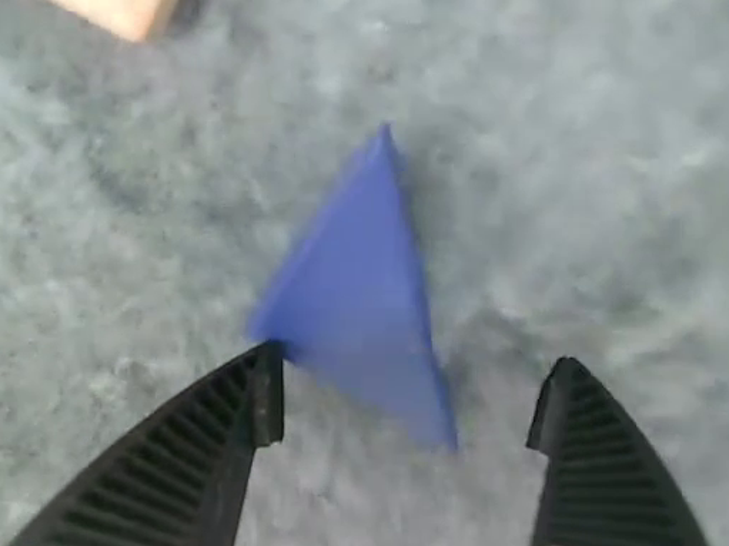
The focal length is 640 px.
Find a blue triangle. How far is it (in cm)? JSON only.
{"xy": [343, 304], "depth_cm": 11.8}
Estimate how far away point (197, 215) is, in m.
0.119
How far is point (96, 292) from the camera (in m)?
0.128
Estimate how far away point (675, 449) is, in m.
0.133
